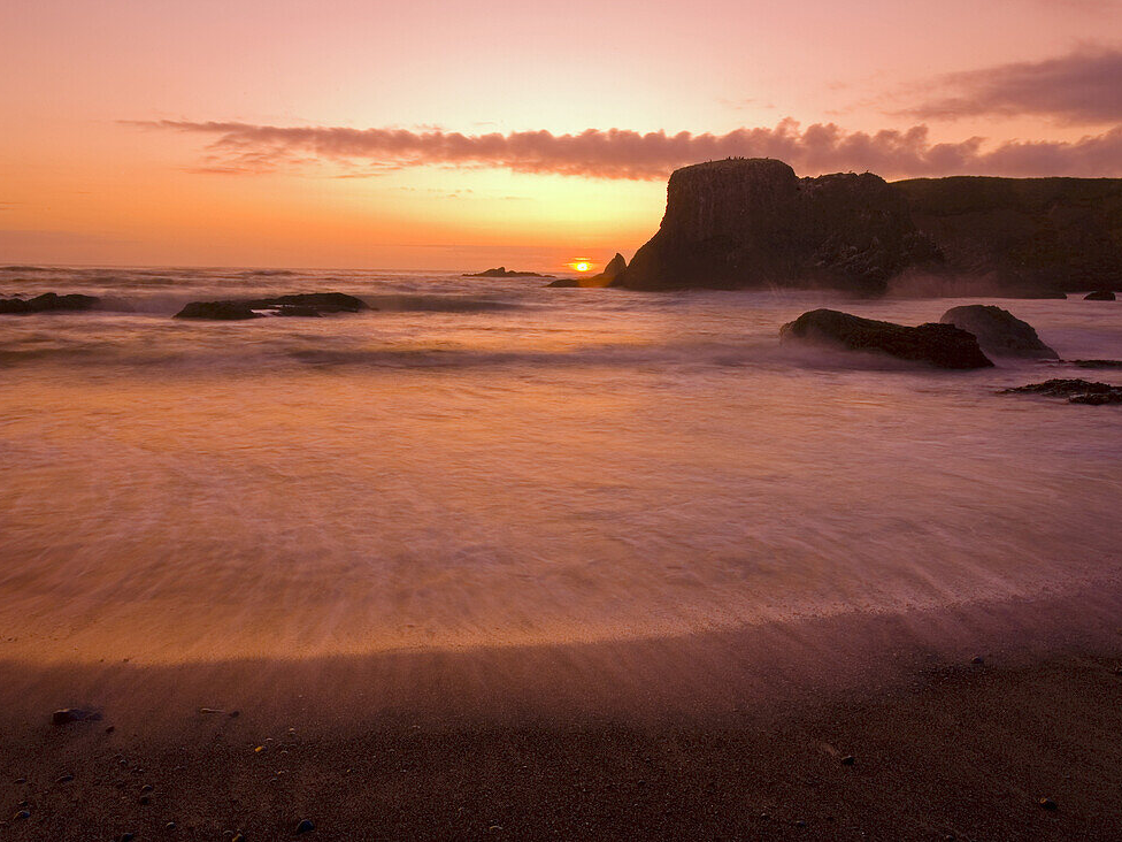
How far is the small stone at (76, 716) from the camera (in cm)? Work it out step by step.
Endpoints: (51, 719), (99, 712)
Real span ≈ 15.4 cm
Span in pixels = √((99 − 51)² + (719 − 712)²) = 49 px
Focal length ≈ 700 px
Depth = focal length × real span ÷ span in pixels = 700 × 15.4 ÷ 49 = 220.0 cm
